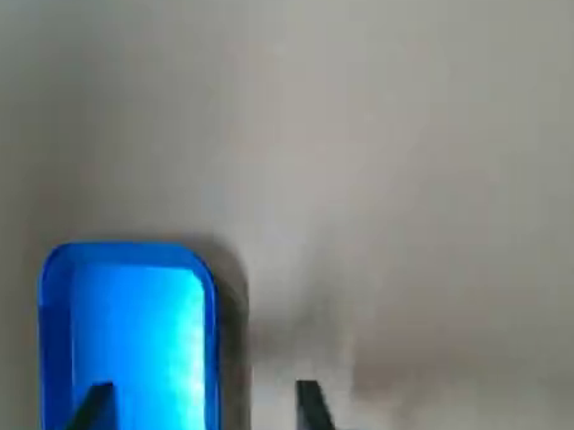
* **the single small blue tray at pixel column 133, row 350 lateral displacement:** left: 4 centimeters
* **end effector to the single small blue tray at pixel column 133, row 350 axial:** 6 centimeters
